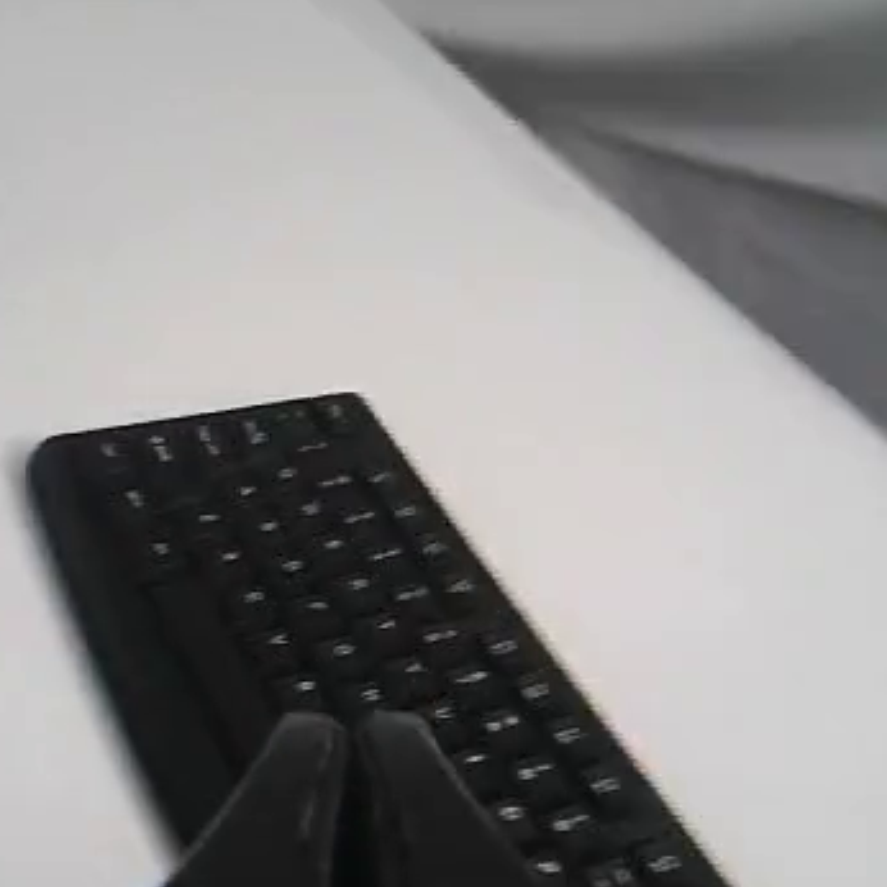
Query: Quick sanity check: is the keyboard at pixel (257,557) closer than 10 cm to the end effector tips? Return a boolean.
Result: false
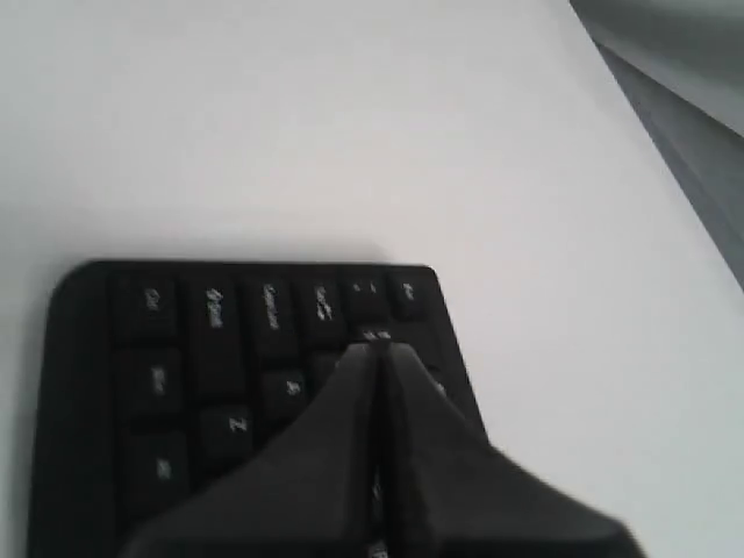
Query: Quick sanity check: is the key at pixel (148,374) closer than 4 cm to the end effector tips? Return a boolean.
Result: false
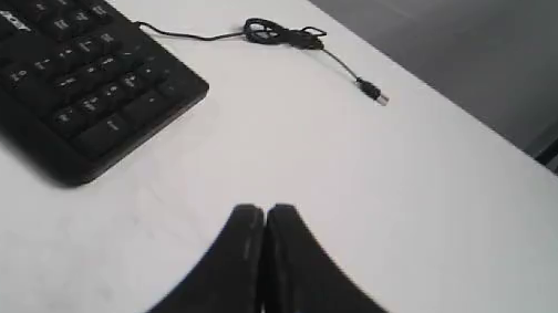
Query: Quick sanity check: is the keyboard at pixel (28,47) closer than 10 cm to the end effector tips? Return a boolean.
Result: false
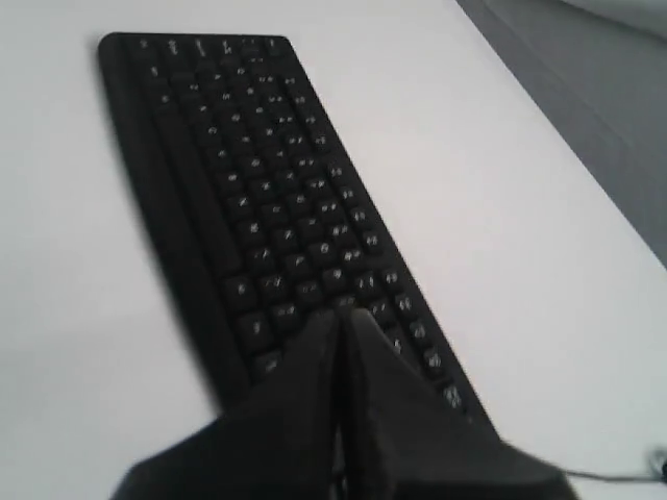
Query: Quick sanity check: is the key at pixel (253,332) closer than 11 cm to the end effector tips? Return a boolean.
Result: false
